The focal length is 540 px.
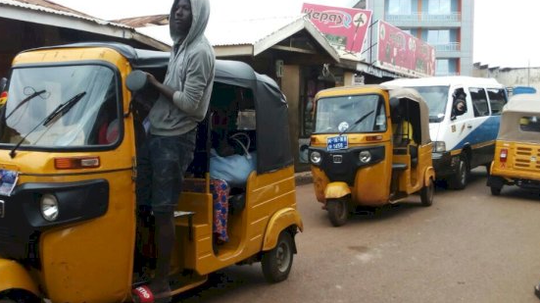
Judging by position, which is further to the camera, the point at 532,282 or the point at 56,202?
the point at 532,282

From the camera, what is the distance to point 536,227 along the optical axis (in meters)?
8.07

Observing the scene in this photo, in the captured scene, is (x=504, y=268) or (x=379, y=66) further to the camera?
(x=379, y=66)

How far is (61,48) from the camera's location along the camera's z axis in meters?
3.95

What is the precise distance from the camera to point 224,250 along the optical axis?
4.84 metres

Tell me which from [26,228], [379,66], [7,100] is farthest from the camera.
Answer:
[379,66]

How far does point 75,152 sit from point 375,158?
548cm

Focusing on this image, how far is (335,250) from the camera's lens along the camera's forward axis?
6663mm

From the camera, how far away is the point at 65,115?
12.1ft

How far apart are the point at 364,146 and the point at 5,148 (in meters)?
5.58

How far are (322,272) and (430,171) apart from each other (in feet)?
16.1

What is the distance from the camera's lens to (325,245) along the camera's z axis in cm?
694

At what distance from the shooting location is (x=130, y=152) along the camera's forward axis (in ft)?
12.3

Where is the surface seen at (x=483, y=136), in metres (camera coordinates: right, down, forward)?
(5.15, -0.35, 13.17)

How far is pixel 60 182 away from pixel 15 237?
450mm

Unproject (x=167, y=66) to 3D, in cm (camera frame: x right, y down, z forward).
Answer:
(-79, -66, 419)

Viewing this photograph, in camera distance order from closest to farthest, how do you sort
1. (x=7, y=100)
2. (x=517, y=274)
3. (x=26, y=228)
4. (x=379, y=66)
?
(x=26, y=228), (x=7, y=100), (x=517, y=274), (x=379, y=66)

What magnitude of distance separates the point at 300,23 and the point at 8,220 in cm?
1028

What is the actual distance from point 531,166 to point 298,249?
6.11m

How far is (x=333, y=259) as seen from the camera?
20.5ft

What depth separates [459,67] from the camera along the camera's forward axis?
5328cm

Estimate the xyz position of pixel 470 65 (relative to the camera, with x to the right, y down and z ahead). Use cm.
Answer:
(1948, -836, 5320)

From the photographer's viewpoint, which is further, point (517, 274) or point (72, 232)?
point (517, 274)
